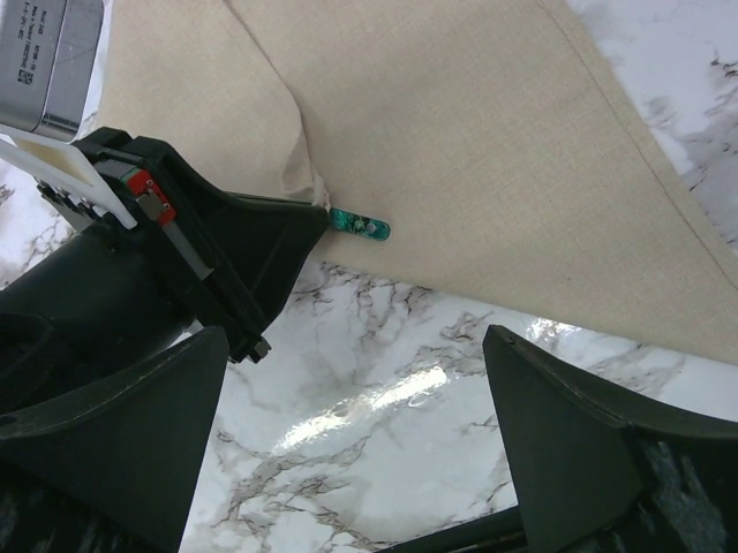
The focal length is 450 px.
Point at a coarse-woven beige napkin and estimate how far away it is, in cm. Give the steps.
Pixel: (473, 123)
Edge pixels: (109, 47), (687, 192)
Span in the image = √((687 - 109)² + (192 - 47)²) = 596 px
True span ≈ 39.6 cm
Distance from the camera = focal length · true span / span in the image = 450 · 39.6 / 596 = 29.9 cm
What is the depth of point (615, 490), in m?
0.071
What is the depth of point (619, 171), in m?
0.262
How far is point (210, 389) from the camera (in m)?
0.136
